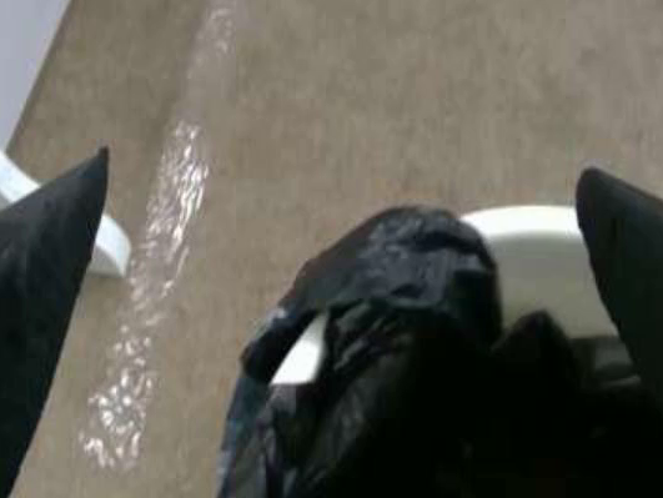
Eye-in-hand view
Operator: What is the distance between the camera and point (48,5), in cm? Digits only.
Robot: 57.7
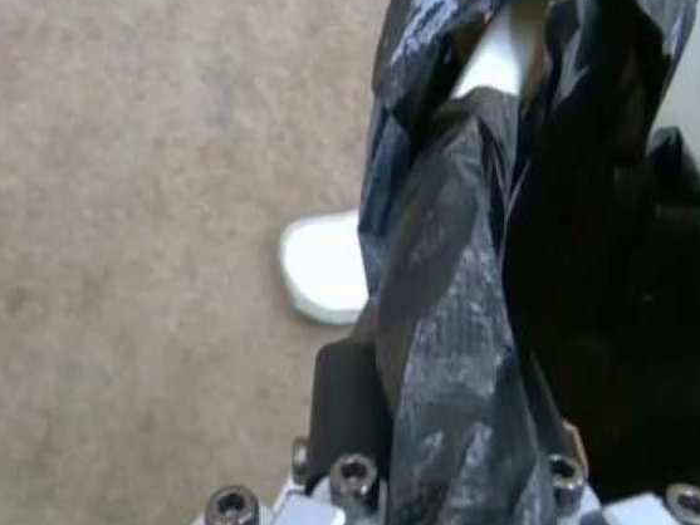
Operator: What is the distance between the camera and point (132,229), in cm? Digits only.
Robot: 52.4
